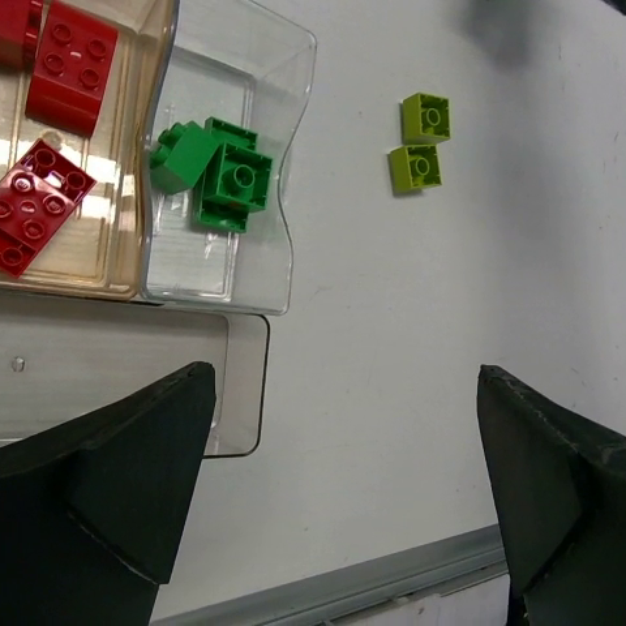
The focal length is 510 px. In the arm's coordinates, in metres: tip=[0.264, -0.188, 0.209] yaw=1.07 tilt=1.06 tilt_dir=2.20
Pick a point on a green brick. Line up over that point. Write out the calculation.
Green brick: at (425, 114)
Where the gripper would land: (158, 353)
Gap right in the picture ≈ 0.183 m
Gap up in the picture ≈ 0.179 m
Picture right, in the arm's axes = (cos(yaw), sin(yaw)) = (cos(1.07), sin(1.07)) = (0.480, 0.877)
Picture up, in the arm's axes = (-sin(yaw), cos(yaw)) = (-0.877, 0.480)
Move = gap right · picture right + gap up · picture up = 0.183 · (0.480, 0.877) + 0.179 · (-0.877, 0.480) = (-0.069, 0.246) m
Goal = tip + move = (0.264, -0.188) + (-0.069, 0.246) = (0.195, 0.058) m
Length of the move = √((-0.069)² + 0.246²) = 0.255 m
Lined up to begin with (within 0.02 m)? 0.255 ≥ 0.02, so no
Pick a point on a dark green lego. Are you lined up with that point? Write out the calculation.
Dark green lego: at (187, 149)
Where the gripper would land: (158, 353)
Gap right in the picture ≈ 0.001 m
Gap up in the picture ≈ 0.111 m
Picture right, in the arm's axes = (cos(yaw), sin(yaw)) = (cos(1.07), sin(1.07)) = (0.480, 0.877)
Picture up, in the arm's axes = (-sin(yaw), cos(yaw)) = (-0.877, 0.480)
Move = gap right · picture right + gap up · picture up = 0.001 · (0.480, 0.877) + 0.111 · (-0.877, 0.480) = (-0.097, 0.054) m
Goal = tip + move = (0.264, -0.188) + (-0.097, 0.054) = (0.167, -0.134) m
Length of the move = √((-0.097)² + 0.054²) = 0.111 m
Lined up (within 0.02 m)? 0.111 ≥ 0.02, so no
